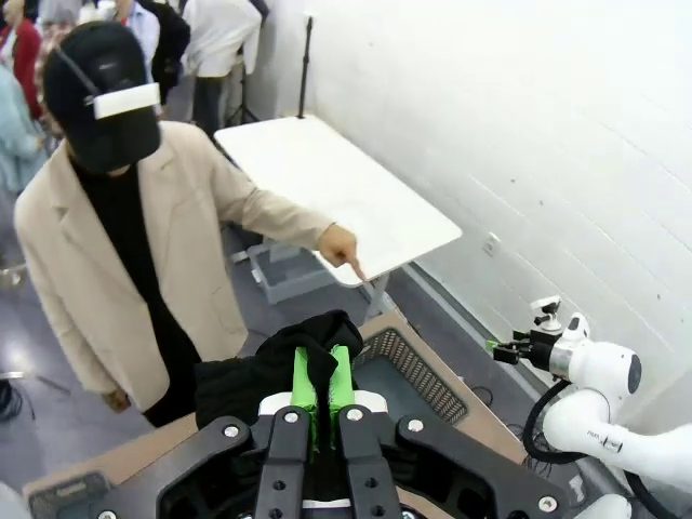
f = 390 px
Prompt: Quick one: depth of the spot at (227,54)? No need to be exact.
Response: 2.7 m.

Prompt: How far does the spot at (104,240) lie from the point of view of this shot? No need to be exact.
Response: 0.6 m.

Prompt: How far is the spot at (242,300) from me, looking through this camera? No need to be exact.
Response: 2.3 m.

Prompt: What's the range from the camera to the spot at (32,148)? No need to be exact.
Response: 1.3 m.

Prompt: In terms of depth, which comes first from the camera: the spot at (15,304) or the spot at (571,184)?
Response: The spot at (571,184).

